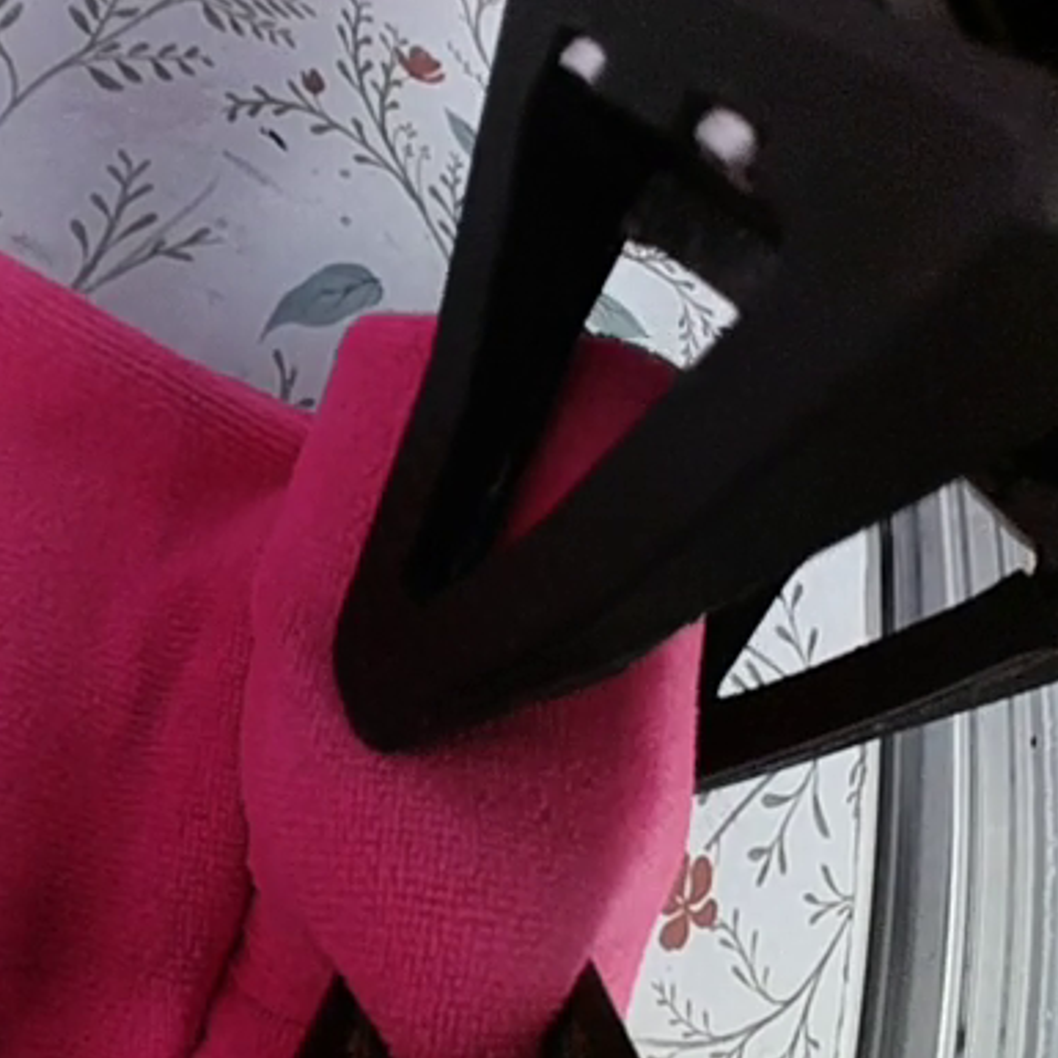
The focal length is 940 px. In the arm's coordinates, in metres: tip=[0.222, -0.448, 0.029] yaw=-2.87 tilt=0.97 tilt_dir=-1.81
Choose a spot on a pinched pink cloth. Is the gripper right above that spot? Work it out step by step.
Pinched pink cloth: at (45, 839)
Spot straight below the gripper: (464, 996)
Offset right in the image ≈ -0.041 m
Offset up in the image ≈ 0.016 m
Image right, in the arm's axes = (cos(yaw), sin(yaw)) = (cos(-2.87), sin(-2.87)) = (-0.963, -0.268)
Image up, in the arm's axes = (-sin(yaw), cos(yaw)) = (0.268, -0.963)
Move = offset right × image right + offset up × image up = -0.041 × (-0.963, -0.268) + 0.016 × (0.268, -0.963) = (0.044, -0.004) m
Goal = tip + move = (0.222, -0.448) + (0.044, -0.004) = (0.266, -0.452) m
Distance to move = √(0.044² + (-0.004)²) = 0.044 m
Lined up (within 0.02 m)? 0.044 ≥ 0.02, so no
